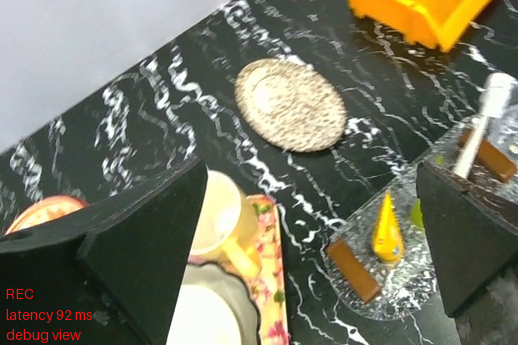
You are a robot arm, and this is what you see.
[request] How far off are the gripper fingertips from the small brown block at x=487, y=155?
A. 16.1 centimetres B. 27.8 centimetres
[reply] B
